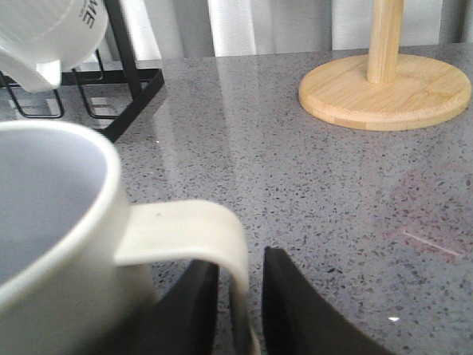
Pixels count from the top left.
The lateral move that lines the hand up with the cup seen at (38, 39) is 137 mm left.
The up/down move of the end effector in its own frame that lines it up with the cup seen at (38, 39) is 67 mm up.
